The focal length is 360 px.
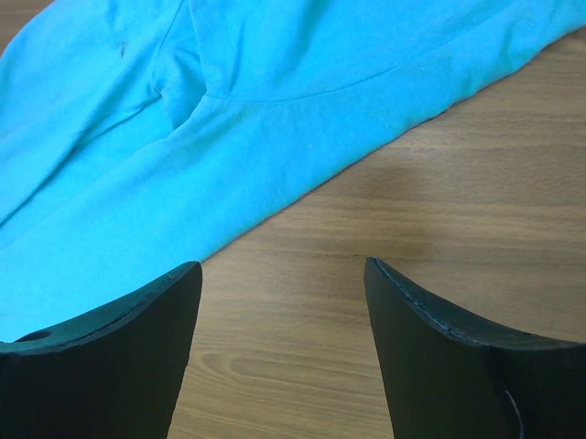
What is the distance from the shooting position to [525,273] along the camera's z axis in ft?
0.669

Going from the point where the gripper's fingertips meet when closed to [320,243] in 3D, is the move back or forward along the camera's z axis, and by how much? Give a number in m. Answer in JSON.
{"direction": "forward", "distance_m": 0.085}

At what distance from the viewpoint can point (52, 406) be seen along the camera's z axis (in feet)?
0.197

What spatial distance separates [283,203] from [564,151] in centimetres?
16.0

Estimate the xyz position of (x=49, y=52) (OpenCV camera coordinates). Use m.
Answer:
(-0.181, -0.125, 0.264)

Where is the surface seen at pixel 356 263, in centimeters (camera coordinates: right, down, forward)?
(3.9, 2.6, 22.9)

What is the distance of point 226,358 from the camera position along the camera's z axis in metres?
0.262

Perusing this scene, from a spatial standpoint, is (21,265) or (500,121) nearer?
(500,121)

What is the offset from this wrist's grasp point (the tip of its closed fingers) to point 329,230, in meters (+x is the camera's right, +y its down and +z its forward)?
(0.027, -0.014, 0.082)

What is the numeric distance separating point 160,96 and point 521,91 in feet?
0.729

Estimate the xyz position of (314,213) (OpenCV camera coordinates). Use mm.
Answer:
(13, -6, 233)

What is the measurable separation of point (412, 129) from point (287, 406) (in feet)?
0.666

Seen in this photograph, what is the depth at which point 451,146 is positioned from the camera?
0.207 meters

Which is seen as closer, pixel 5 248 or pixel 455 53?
pixel 455 53

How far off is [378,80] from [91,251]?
242 millimetres

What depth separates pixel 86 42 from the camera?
0.252 m

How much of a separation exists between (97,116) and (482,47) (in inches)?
9.82

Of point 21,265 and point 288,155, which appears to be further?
point 21,265

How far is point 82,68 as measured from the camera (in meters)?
0.256

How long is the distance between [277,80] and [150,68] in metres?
0.092

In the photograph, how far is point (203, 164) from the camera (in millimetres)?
234

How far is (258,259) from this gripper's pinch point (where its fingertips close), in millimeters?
100

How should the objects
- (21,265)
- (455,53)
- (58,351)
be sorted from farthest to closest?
1. (21,265)
2. (455,53)
3. (58,351)

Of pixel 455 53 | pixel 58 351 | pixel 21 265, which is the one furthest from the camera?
pixel 21 265

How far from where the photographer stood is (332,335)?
23.9cm

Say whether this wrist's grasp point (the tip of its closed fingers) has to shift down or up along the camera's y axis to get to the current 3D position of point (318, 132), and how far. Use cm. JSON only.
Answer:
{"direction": "up", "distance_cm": 7.3}

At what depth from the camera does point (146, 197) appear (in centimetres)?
25.2
